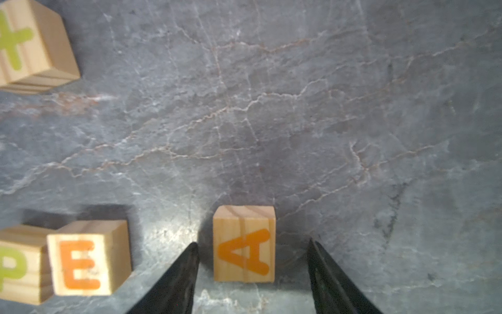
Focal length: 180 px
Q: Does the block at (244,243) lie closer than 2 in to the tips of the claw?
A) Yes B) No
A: A
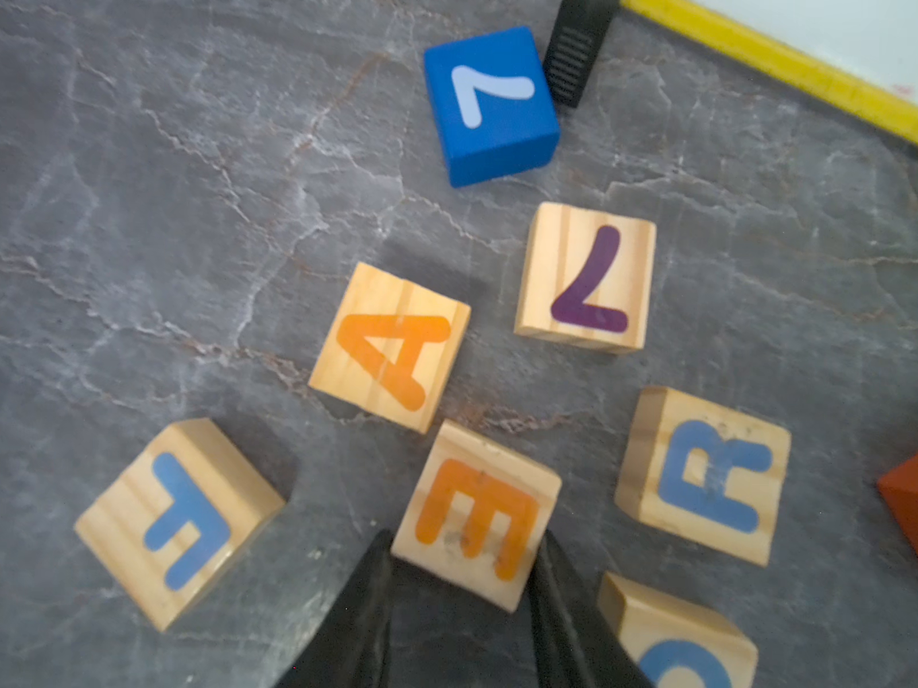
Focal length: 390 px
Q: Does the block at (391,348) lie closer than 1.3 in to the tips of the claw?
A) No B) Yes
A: A
